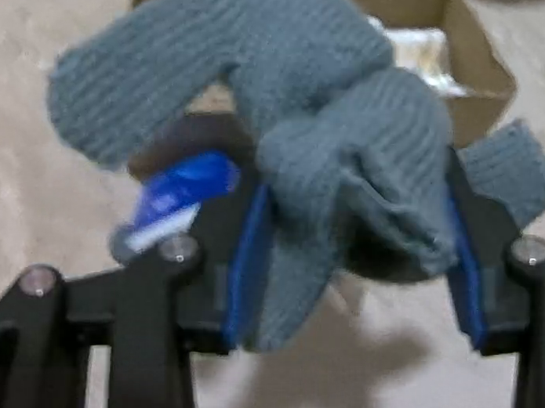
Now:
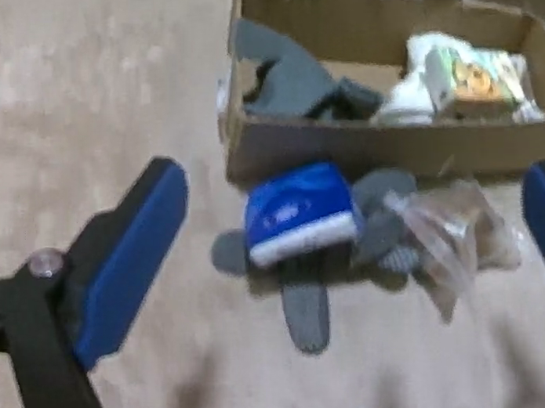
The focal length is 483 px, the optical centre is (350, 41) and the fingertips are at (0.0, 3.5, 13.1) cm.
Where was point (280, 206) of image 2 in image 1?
[161, 196]
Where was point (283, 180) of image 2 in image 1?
[173, 171]
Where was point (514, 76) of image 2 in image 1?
[428, 51]
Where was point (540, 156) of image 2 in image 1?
[458, 133]
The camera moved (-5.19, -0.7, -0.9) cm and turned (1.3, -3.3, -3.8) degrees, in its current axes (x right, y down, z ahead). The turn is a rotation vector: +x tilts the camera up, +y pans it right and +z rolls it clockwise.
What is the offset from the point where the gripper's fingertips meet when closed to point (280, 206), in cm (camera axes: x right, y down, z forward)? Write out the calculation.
Match in image 1: (161, 196)
Lens distortion: too large to triangulate
Depth ≈ 23.3 cm
Right of the camera ≈ -3.5 cm
Down from the camera ≈ 8.4 cm
Offset = (right, down, depth) - fingertips = (-3.5, 8.4, 23.3) - (0.0, 3.5, 13.1) = (-3.5, 4.9, 10.2) cm
Between the fingers? no
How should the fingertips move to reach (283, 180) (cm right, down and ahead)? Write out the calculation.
Match in image 1: (173, 171)
Lens distortion: too large to triangulate
Depth ≈ 26.2 cm
Right of the camera ≈ -3.8 cm
Down from the camera ≈ 7.8 cm
Offset = (right, down, depth) - fingertips = (-3.8, 7.8, 26.2) - (0.0, 3.5, 13.1) = (-3.8, 4.3, 13.1) cm
Between the fingers? no
